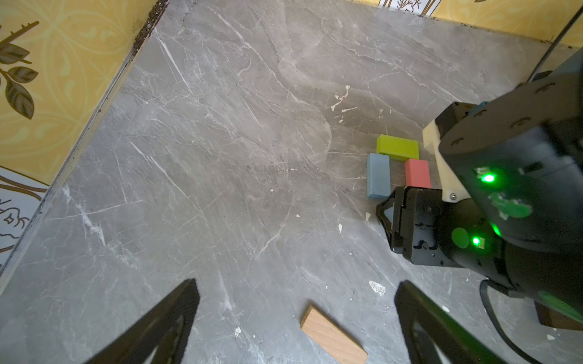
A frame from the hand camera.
[request] I'm aiming for the tan block at (332, 337): left or right from here?
[reply] right
[request] As seen by the hand camera, should the hand move up or down to line up on the tan block at (332, 337)?
[reply] down
[request] Question for the scene: gripper goes 3 cm ahead in its facing direction — is the tan block at (332, 337) still beyond it?
[reply] yes
